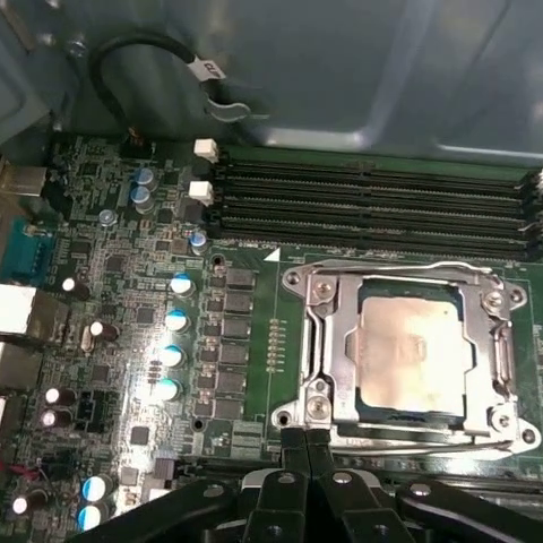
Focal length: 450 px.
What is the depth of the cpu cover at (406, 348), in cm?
17.6
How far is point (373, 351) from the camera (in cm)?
17.2
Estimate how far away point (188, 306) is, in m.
0.183
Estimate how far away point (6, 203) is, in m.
0.173
